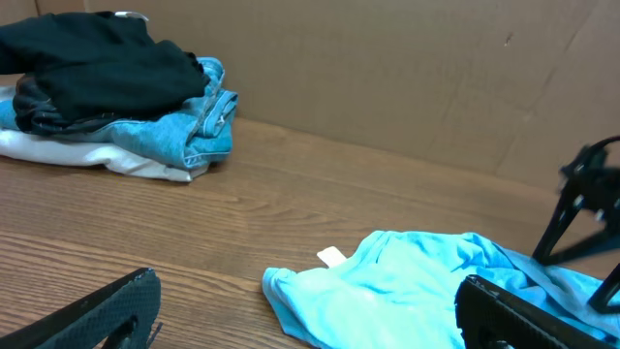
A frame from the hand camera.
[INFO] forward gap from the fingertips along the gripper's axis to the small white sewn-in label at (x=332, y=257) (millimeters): 198
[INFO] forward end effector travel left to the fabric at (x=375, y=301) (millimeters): 142
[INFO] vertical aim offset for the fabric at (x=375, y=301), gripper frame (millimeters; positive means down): +164
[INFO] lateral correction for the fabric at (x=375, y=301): right
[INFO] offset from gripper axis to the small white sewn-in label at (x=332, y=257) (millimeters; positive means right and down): +24, +159
